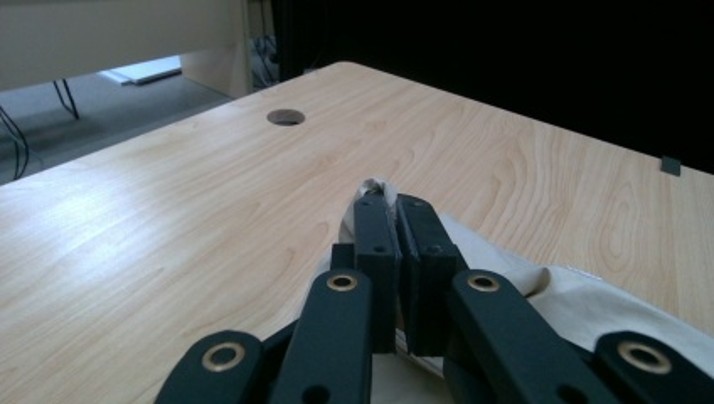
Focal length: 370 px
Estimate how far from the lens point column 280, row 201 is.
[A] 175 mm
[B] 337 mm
B

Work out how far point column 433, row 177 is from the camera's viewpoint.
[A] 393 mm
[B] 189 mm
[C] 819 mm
A

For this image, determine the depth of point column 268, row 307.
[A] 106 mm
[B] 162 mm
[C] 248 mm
C

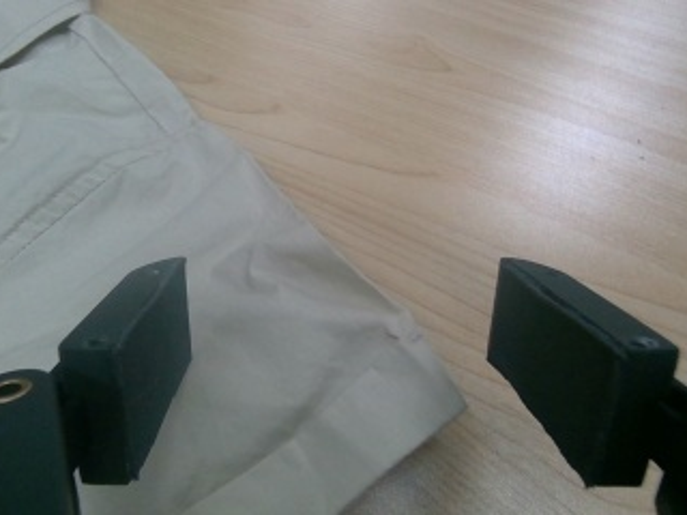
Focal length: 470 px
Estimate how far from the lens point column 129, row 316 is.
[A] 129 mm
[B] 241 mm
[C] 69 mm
C

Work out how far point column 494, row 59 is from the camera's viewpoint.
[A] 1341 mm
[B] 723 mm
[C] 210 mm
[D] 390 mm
C

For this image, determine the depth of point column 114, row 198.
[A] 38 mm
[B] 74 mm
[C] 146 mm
C

